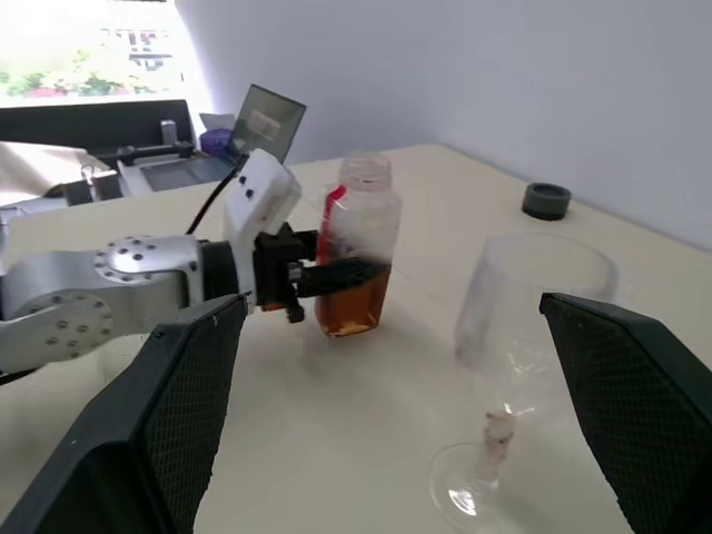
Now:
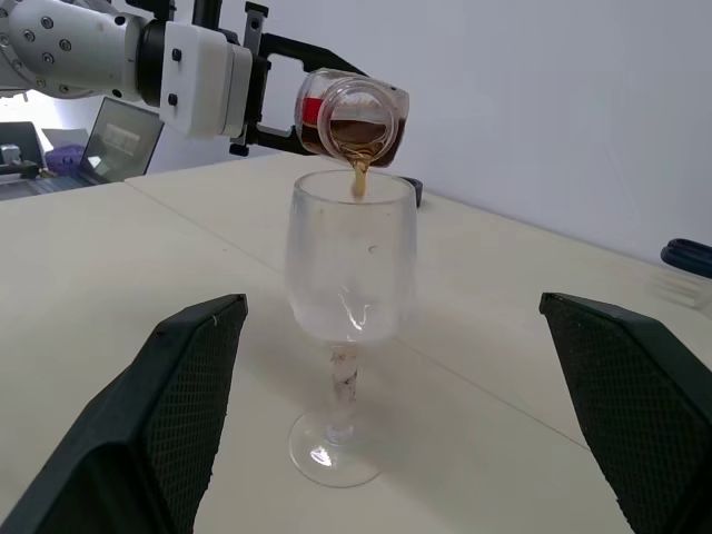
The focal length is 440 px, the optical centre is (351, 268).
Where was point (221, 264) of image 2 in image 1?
hidden
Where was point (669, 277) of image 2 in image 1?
out of view
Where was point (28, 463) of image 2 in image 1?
hidden
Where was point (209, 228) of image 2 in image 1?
hidden
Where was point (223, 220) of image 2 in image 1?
hidden
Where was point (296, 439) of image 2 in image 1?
[438, 474]
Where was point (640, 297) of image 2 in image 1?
out of view
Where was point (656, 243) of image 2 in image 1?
out of view
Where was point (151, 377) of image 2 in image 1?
on the gripper
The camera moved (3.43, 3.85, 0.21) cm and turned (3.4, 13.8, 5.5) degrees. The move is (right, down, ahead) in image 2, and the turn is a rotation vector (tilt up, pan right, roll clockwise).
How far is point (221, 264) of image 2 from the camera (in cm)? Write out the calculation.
Match in image 1: hidden, so can't triangulate
Depth by eye ~ 46.1 cm
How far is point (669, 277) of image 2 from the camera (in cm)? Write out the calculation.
Match in image 1: out of view, so can't triangulate
Depth by eye ~ 52.2 cm
